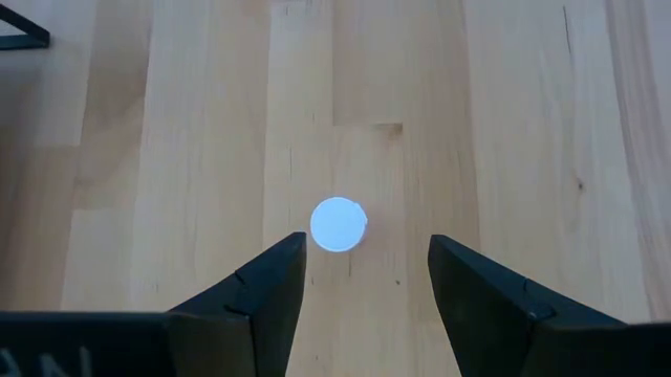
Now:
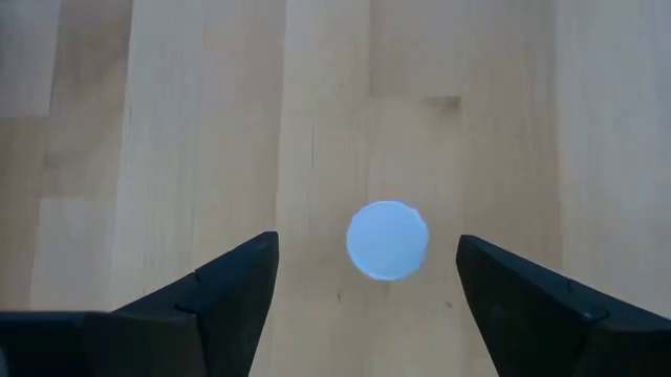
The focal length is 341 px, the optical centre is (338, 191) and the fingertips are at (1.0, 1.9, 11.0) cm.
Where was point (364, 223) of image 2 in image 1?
[330, 221]
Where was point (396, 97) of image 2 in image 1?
[354, 125]
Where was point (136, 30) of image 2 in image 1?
[152, 78]
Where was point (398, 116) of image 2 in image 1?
[356, 139]
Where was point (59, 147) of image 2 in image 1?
[87, 169]
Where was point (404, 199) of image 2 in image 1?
[361, 204]
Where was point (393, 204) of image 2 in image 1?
[353, 207]
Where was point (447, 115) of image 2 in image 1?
[393, 137]
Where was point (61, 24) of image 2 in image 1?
[91, 74]
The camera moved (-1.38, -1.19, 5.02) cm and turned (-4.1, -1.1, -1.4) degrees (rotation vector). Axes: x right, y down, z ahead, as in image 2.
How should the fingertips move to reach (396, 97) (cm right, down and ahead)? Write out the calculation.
In image 1: (354, 125)
Lens distortion: small
With the camera's turn undone = (354, 125) rotated by (4.1, 1.1, 1.4) degrees = (363, 100)
Parallax in x = 363 - 396 = -33 px
Pixels from centre = 363 - 338 = 25 px
Depth = (focal length × move right - pixels from centre × move ahead) / parallax = (341 × (-1.38) - 25 × 5.02) / (-33) = (-470.58 - 125.5) / (-33) = -596.08 / (-33) = 18.1 cm
Right of the camera = (x - centre x) × depth / focal length = (396 - 338) × 18.1 / 341 = 3.1 cm
Down from the camera = (y - centre y) × depth / focal length = (97 - 191) × 18.1 / 341 = -5.0 cm
Offset = (right, down, depth) - fingertips = (3.1, -5.0, 18.1) - (1.0, 1.9, 11.0) = (2.1, -6.9, 7.1) cm
Between the fingers? no
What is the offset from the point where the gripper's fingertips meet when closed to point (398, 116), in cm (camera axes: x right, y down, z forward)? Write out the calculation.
In image 1: (356, 139)
Lens distortion: small
With the camera's turn undone = (356, 139) rotated by (4.1, 1.1, 1.4) degrees = (364, 114)
Parallax in x = 364 - 398 = -34 px
Pixels from centre = 364 - 338 = 26 px
Depth = (focal length × move right - pixels from centre × move ahead) / parallax = (341 × (-1.38) - 26 × 5.02) / (-34) = (-470.58 - 130.52) / (-34) = -601.1 / (-34) = 17.7 cm
Right of the camera = (x - centre x) × depth / focal length = (398 - 338) × 17.7 / 341 = 3.1 cm
Down from the camera = (y - centre y) × depth / focal length = (116 - 191) × 17.7 / 341 = -3.9 cm
Offset = (right, down, depth) - fingertips = (3.1, -3.9, 17.7) - (1.0, 1.9, 11.0) = (2.1, -5.8, 6.7) cm
Between the fingers? no
